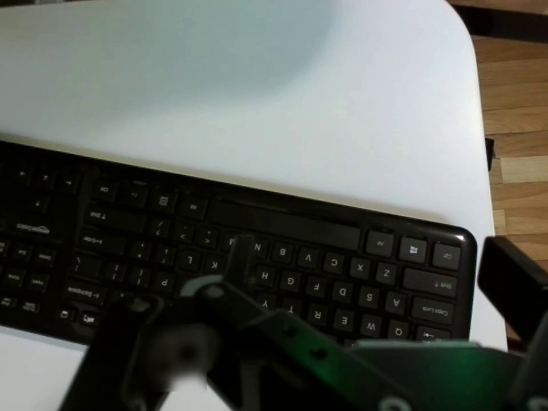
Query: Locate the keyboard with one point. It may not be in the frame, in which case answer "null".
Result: [283, 220]
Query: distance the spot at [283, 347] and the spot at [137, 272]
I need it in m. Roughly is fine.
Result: ~0.25 metres
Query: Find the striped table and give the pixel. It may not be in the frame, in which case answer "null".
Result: null
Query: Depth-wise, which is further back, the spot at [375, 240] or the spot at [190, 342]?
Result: the spot at [375, 240]
